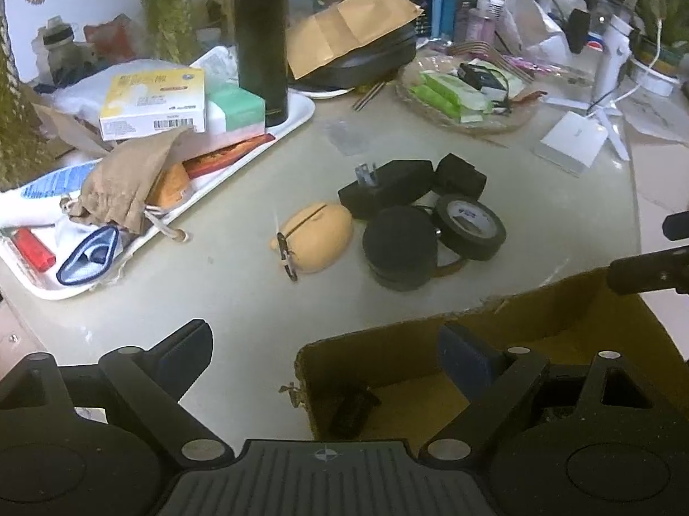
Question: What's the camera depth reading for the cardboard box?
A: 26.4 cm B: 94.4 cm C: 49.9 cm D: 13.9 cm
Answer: A

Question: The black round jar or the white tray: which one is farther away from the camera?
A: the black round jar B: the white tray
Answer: B

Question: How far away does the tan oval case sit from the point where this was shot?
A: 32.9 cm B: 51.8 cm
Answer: A

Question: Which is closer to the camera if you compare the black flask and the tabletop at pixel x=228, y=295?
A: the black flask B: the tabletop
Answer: B

